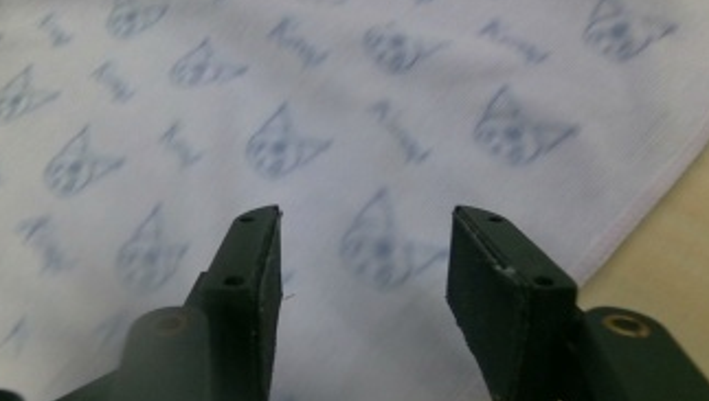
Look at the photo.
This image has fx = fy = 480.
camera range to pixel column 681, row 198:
159 mm
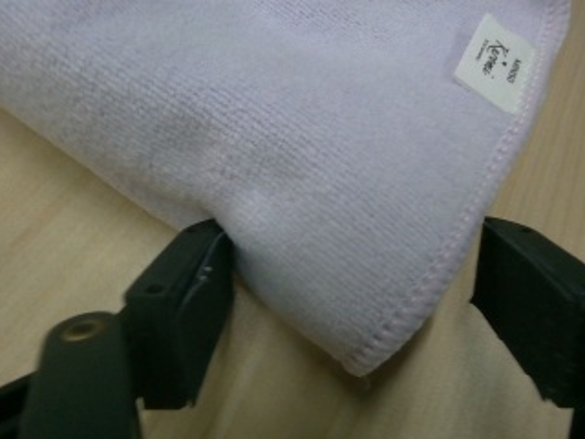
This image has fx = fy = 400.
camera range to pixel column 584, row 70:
165 mm
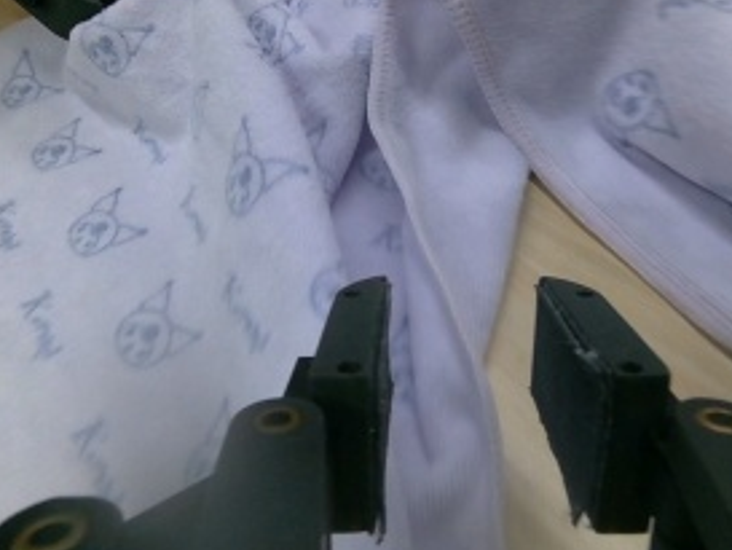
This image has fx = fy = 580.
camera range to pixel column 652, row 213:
177 mm
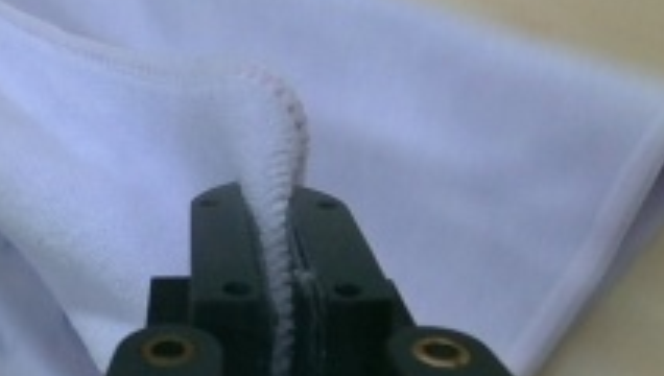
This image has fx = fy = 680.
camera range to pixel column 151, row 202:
142 mm
